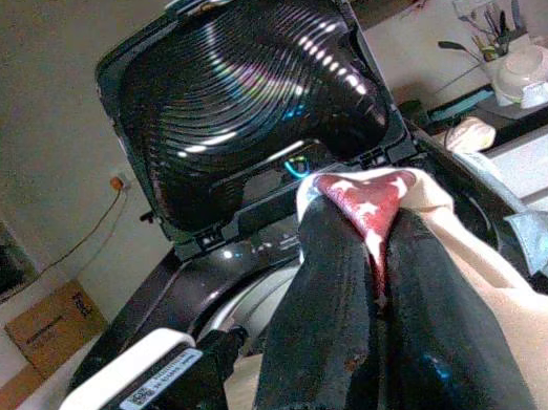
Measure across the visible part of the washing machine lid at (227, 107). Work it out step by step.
Actual span ~ 45.7 cm
Endpoints: (127, 154), (364, 44)
Span in pixels = sqrt((364 - 127)**2 + (154 - 44)**2) = 261 px
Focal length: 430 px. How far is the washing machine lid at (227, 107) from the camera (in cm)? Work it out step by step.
Distance = focal length * actual span / span in pixels = 430 * 45.7 / 261 = 75.3 cm
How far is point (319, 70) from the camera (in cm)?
67.5
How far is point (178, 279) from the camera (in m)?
0.792
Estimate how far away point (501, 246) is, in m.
0.371
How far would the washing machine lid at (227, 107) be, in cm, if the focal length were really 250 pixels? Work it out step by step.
Distance = focal length * actual span / span in pixels = 250 * 45.7 / 261 = 43.8 cm
